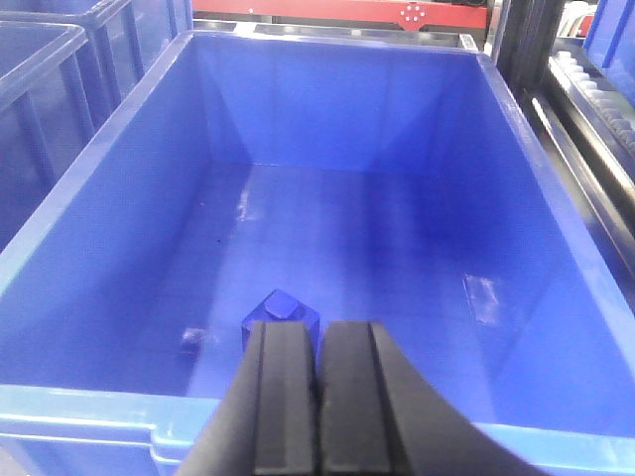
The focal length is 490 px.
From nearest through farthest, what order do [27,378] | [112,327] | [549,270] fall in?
1. [27,378]
2. [549,270]
3. [112,327]

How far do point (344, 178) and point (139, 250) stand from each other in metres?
0.296

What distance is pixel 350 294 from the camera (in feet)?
1.610

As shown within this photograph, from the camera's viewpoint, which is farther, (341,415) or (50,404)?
(50,404)

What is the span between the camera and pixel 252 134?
24.80 inches

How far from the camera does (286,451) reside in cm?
7.2

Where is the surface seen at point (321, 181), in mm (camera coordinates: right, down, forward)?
(6, -52, 634)

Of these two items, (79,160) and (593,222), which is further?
(593,222)

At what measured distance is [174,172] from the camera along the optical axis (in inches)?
20.35

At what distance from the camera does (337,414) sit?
0.268ft

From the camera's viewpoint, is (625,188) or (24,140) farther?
(625,188)

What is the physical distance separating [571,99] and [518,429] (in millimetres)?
753

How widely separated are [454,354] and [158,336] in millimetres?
265

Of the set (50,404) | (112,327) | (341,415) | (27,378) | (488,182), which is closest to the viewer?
(341,415)

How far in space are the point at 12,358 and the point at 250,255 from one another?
0.272 meters

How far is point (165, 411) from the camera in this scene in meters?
0.214

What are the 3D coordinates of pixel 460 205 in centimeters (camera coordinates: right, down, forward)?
(16.2, -1.8, 55.2)

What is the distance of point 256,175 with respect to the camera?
25.11 inches

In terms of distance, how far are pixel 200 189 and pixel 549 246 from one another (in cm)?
40.8

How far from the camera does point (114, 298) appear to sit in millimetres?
392

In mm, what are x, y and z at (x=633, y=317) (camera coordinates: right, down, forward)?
(170, 52, 265)

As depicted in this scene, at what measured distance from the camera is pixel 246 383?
90mm

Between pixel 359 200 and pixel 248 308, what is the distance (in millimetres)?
213
